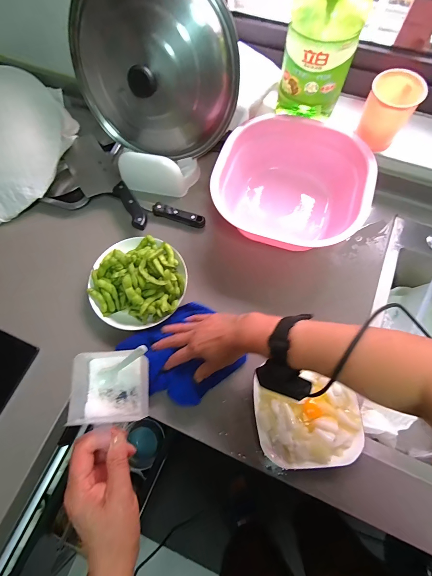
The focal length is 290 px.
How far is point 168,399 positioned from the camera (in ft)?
1.53

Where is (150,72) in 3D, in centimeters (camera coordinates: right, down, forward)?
(-10.6, -35.2, 47.4)

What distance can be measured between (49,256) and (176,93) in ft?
1.36

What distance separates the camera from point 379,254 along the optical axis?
0.56m

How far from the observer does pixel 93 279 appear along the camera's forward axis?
0.51 meters

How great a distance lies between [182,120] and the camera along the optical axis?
56.9 centimetres

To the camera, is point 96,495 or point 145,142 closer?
point 96,495

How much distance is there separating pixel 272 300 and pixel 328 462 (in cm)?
26.7

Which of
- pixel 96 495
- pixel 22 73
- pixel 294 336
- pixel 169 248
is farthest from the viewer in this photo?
pixel 22 73

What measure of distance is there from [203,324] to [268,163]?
36.9 cm

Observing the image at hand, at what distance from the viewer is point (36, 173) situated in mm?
577

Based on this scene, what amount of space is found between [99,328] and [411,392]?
19.00 inches

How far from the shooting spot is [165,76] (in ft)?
1.62

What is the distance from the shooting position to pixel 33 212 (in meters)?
0.61

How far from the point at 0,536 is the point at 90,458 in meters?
0.32

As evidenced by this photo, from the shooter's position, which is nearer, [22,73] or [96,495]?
[96,495]

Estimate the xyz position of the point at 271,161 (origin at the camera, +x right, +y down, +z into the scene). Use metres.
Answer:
(0.114, -0.260, 0.598)

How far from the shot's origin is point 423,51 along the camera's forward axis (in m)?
0.53

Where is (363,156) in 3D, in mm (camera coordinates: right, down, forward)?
(263, -234, 518)

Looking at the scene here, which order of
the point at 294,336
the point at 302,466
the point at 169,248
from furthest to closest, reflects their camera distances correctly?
the point at 169,248
the point at 302,466
the point at 294,336

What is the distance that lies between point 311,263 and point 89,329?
0.42 metres

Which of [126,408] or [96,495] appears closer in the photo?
[96,495]

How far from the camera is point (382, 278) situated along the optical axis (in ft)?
1.79
